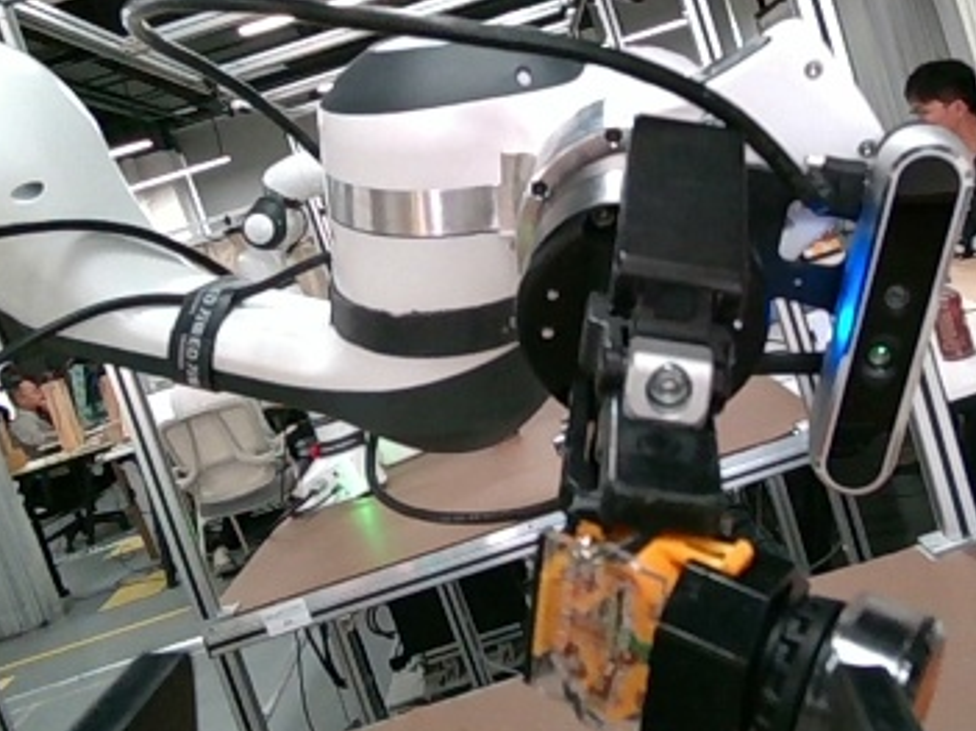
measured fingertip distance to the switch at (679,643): 0.08 m
